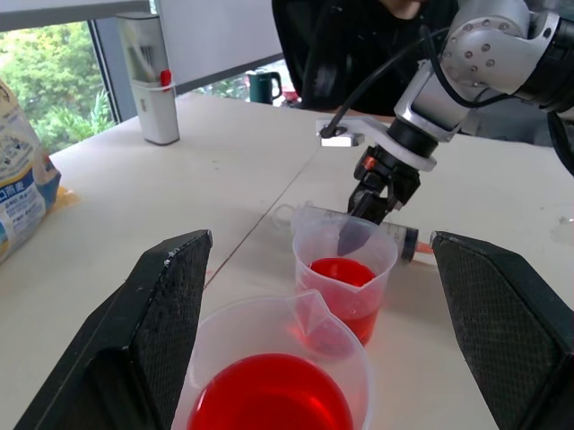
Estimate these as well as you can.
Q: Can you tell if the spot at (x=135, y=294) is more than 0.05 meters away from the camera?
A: Yes
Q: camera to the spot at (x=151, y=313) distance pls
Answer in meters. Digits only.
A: 0.063
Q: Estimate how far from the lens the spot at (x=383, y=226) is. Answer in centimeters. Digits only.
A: 37.1
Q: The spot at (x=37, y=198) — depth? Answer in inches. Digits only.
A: 14.3
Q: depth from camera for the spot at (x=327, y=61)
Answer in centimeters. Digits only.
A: 87.9
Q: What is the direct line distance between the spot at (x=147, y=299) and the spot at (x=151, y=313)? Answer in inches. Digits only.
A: 0.1
